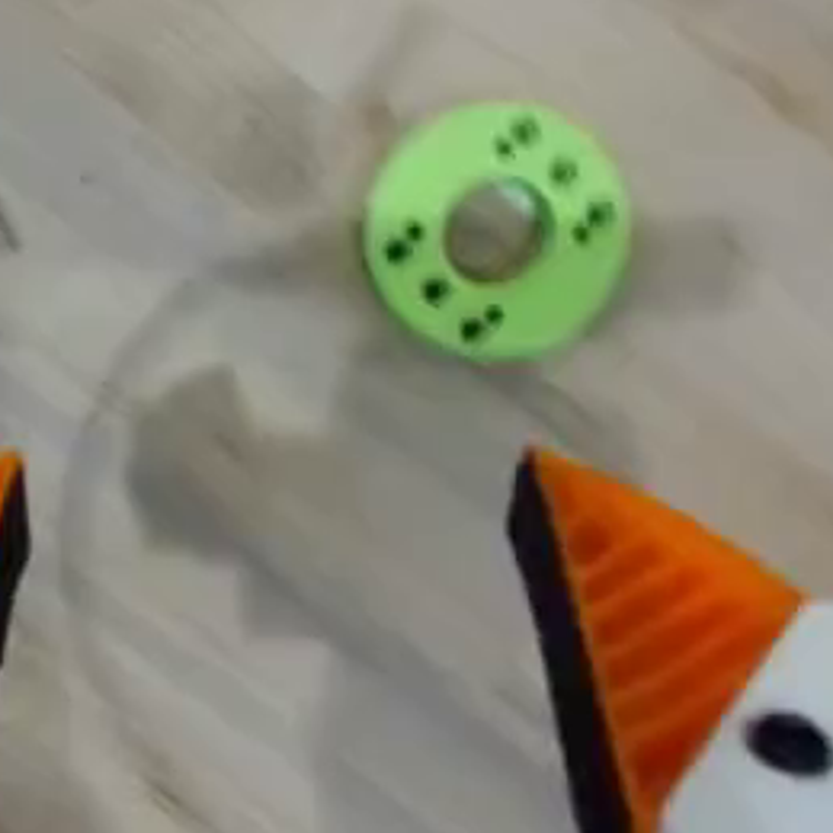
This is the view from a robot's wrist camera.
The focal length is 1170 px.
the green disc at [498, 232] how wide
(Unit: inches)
Approximately 3.5 inches.

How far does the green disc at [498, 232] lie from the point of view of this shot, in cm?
The green disc at [498, 232] sits about 41.4 centimeters away.

